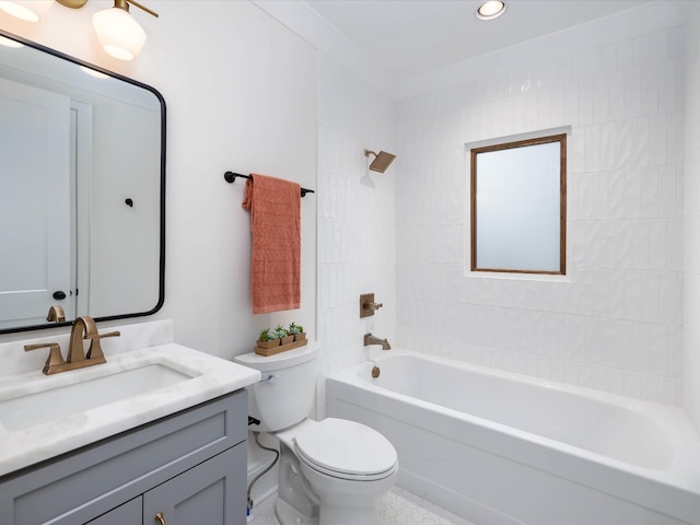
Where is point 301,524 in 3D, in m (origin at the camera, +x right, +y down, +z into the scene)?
(-0.22, 1.21, 1.69)

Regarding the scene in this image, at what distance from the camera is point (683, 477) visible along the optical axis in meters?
1.33

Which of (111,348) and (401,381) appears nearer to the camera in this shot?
(111,348)

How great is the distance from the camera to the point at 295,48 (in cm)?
206

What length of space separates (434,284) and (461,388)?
745 mm

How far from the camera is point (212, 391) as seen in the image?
1006 mm

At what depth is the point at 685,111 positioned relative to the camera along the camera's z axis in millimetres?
1842

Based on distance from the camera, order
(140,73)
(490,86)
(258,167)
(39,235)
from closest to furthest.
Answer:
(39,235)
(140,73)
(258,167)
(490,86)

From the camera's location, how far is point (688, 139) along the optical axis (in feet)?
5.79

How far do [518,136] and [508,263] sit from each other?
0.84 m

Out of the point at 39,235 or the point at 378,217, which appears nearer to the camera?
the point at 39,235

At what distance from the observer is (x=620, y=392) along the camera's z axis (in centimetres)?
207

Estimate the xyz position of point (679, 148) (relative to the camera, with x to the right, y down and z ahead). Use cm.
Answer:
(169, -59, 188)

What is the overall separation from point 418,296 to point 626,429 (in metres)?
1.43

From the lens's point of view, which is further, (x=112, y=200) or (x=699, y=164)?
(x=699, y=164)

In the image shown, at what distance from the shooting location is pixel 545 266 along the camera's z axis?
7.72 feet

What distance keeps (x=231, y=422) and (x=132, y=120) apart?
114cm

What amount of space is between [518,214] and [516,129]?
1.81 feet

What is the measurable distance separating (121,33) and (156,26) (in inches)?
10.9

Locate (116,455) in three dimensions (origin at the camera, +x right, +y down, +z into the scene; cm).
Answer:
(-53, 44, 83)

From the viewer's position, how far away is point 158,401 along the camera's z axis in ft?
2.99

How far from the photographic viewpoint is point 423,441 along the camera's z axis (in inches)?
75.4

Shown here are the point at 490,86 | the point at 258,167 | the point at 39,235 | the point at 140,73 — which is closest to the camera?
the point at 39,235
